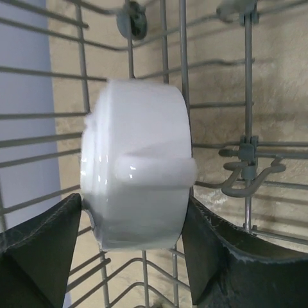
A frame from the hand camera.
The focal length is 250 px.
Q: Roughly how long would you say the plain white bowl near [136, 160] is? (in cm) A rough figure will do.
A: 9
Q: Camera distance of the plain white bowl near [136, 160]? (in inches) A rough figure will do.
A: 4
